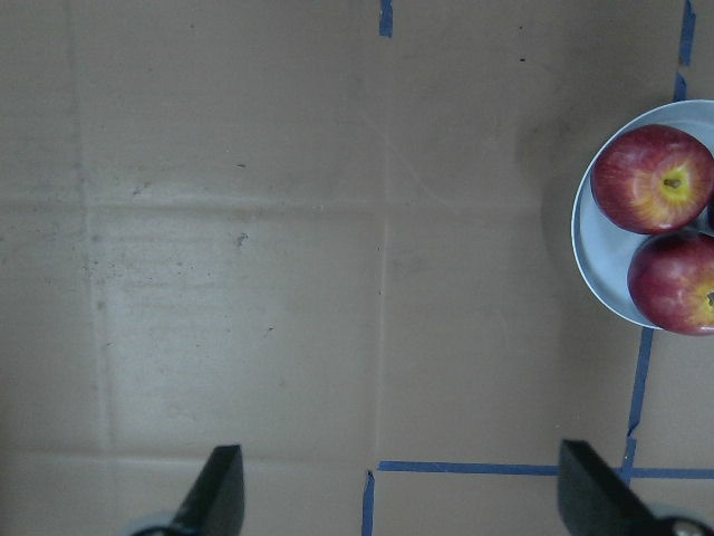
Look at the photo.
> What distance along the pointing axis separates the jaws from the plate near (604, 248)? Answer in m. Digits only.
0.276
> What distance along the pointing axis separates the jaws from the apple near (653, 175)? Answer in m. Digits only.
0.209
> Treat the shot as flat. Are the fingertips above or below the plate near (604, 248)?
below
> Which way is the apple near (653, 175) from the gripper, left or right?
right
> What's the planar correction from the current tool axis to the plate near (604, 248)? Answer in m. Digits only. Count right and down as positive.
+0.188, -0.047
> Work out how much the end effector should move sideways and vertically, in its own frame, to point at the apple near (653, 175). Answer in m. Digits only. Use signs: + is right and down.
+0.188, -0.101
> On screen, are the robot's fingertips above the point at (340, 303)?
no
